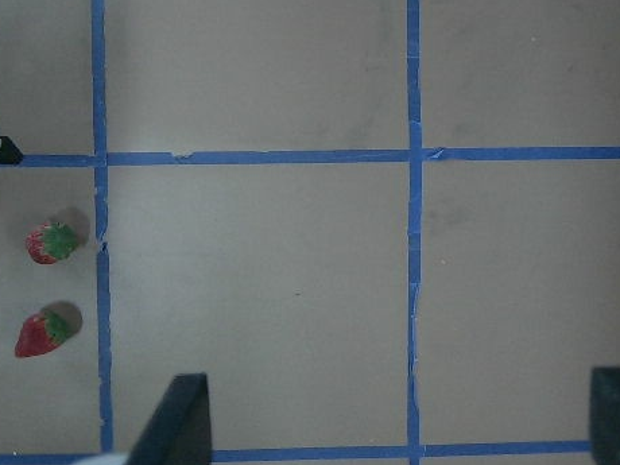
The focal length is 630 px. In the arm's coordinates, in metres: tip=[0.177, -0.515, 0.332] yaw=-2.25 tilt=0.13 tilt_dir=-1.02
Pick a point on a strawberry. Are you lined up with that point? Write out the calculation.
Strawberry: pixel (51, 241)
Spot straight below the gripper: (351, 240)
Error right in the image ≈ -0.225 m
Error up in the image ≈ 0.006 m
Image right, in the arm's axes = (cos(yaw), sin(yaw)) = (cos(-2.25), sin(-2.25)) = (-0.628, -0.778)
Image up, in the arm's axes = (-sin(yaw), cos(yaw)) = (0.778, -0.628)
Move = error right × image right + error up × image up = -0.225 × (-0.628, -0.778) + 0.006 × (0.778, -0.628) = (0.146, 0.171) m
Target = tip + move = (0.177, -0.515) + (0.146, 0.171) = (0.323, -0.344) m
Distance to move = √(0.146² + 0.171²) = 0.225 m
Lined up (within 0.02 m)? 0.225 ≥ 0.02, so no
